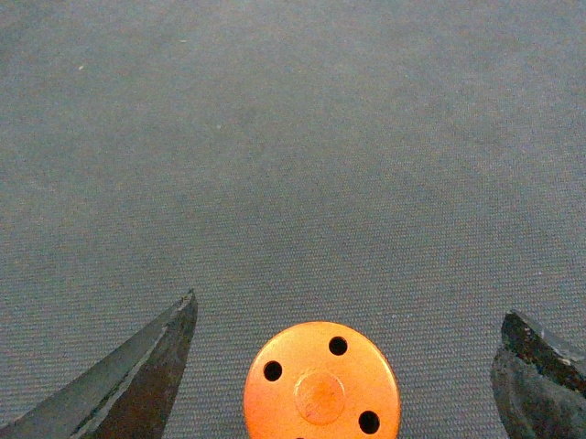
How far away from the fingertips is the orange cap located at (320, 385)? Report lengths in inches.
1 in.
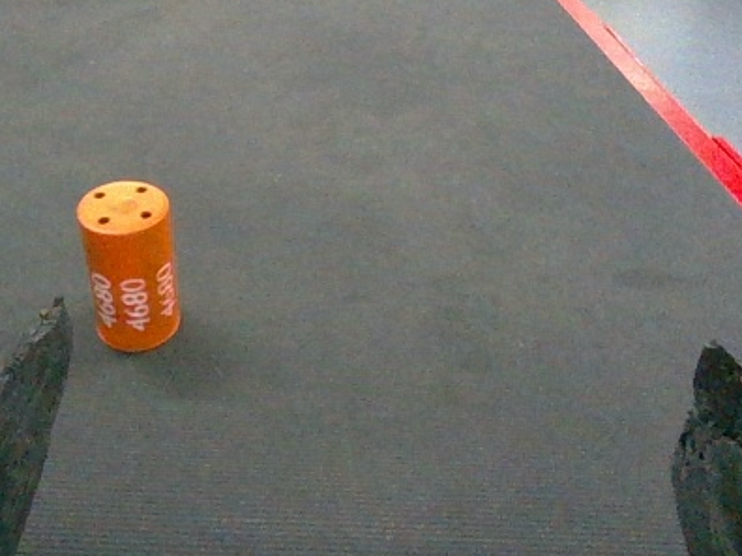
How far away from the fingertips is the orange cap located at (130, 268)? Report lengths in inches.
11 in.
